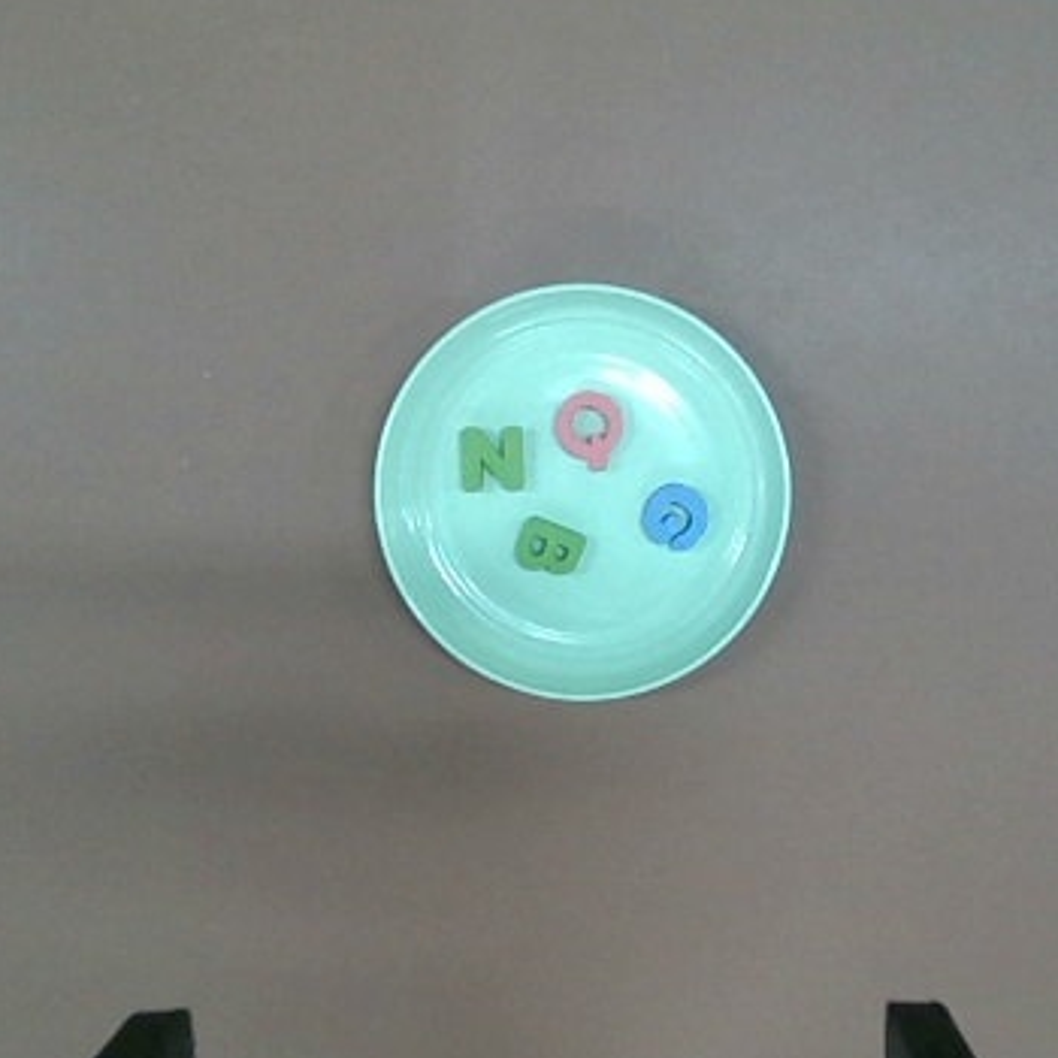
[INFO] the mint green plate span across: 0.20 m
